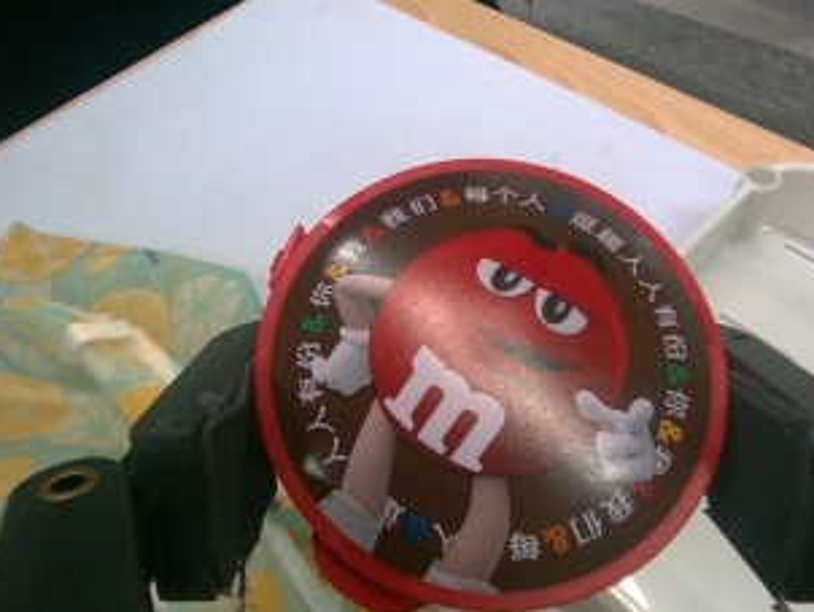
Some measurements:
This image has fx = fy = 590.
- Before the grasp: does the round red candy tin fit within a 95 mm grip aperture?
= Yes.
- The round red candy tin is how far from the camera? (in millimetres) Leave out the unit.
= 79
